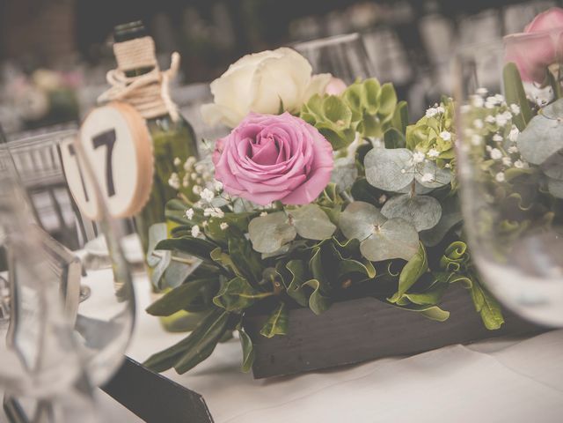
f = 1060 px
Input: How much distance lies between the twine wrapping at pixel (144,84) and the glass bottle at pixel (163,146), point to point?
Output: approx. 6.2 centimetres
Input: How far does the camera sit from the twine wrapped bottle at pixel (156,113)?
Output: approx. 95.4 centimetres
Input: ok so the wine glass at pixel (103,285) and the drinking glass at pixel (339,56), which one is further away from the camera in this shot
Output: the drinking glass
